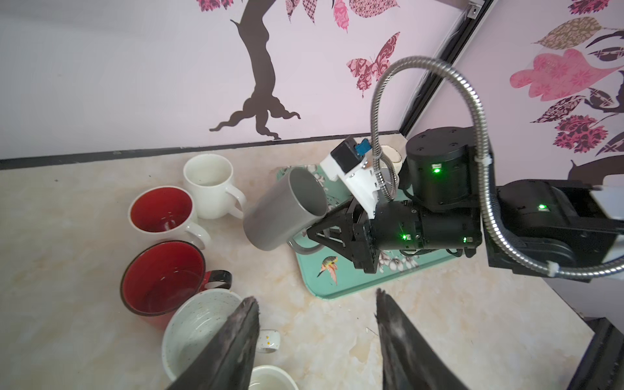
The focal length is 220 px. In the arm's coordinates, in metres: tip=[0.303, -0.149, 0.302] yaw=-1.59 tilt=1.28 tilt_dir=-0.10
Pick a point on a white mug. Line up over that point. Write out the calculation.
White mug: at (209, 189)
Where the gripper would land: (269, 377)
Error right in the picture ~ -0.131 m
Error up in the picture ~ 0.227 m
Picture right, in the arm's axes = (cos(yaw), sin(yaw)) = (cos(-1.59), sin(-1.59)) = (-0.019, -1.000)
Picture up, in the arm's axes = (-sin(yaw), cos(yaw)) = (1.000, -0.019)
Move = error right * picture right + error up * picture up = -0.131 * (-0.019, -1.000) + 0.227 * (1.000, -0.019) = (0.229, 0.127) m
Target = tip + move = (0.303, -0.149) + (0.229, 0.127) = (0.532, -0.022) m
Distance to move = sqrt(0.229**2 + 0.127**2) = 0.262 m
Lined up before moving (within 0.02 m)? 0.262 >= 0.02, so no
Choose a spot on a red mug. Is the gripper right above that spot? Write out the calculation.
Red mug: at (162, 211)
Where the gripper would land: (269, 377)
Error right in the picture ~ -0.202 m
Error up in the picture ~ 0.202 m
Picture right, in the arm's axes = (cos(yaw), sin(yaw)) = (cos(-1.59), sin(-1.59)) = (-0.019, -1.000)
Picture up, in the arm's axes = (-sin(yaw), cos(yaw)) = (1.000, -0.019)
Move = error right * picture right + error up * picture up = -0.202 * (-0.019, -1.000) + 0.202 * (1.000, -0.019) = (0.206, 0.198) m
Target = tip + move = (0.303, -0.149) + (0.206, 0.198) = (0.509, 0.049) m
Distance to move = sqrt(0.206**2 + 0.198**2) = 0.286 m
Lined up (within 0.02 m)? 0.286 >= 0.02, so no
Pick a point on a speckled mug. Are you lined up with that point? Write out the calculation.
Speckled mug: at (199, 323)
Where the gripper would land: (269, 377)
Error right in the picture ~ -0.097 m
Error up in the picture ~ 0.059 m
Picture right, in the arm's axes = (cos(yaw), sin(yaw)) = (cos(-1.59), sin(-1.59)) = (-0.019, -1.000)
Picture up, in the arm's axes = (-sin(yaw), cos(yaw)) = (1.000, -0.019)
Move = error right * picture right + error up * picture up = -0.097 * (-0.019, -1.000) + 0.059 * (1.000, -0.019) = (0.061, 0.096) m
Target = tip + move = (0.303, -0.149) + (0.061, 0.096) = (0.364, -0.053) m
Distance to move = sqrt(0.061**2 + 0.096**2) = 0.114 m
Lined up (within 0.02 m)? 0.114 >= 0.02, so no
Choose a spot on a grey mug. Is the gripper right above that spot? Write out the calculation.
Grey mug: at (283, 215)
Where the gripper would land: (269, 377)
Error right in the picture ~ -0.009 m (measured parallel to the ground, though from here the point appears right of the landing spot)
Error up in the picture ~ 0.149 m
Picture right, in the arm's axes = (cos(yaw), sin(yaw)) = (cos(-1.59), sin(-1.59)) = (-0.019, -1.000)
Picture up, in the arm's axes = (-sin(yaw), cos(yaw)) = (1.000, -0.019)
Move = error right * picture right + error up * picture up = -0.009 * (-0.019, -1.000) + 0.149 * (1.000, -0.019) = (0.149, 0.006) m
Target = tip + move = (0.303, -0.149) + (0.149, 0.006) = (0.452, -0.143) m
Distance to move = sqrt(0.149**2 + 0.006**2) = 0.149 m
Lined up (within 0.02 m)? 0.149 >= 0.02, so no
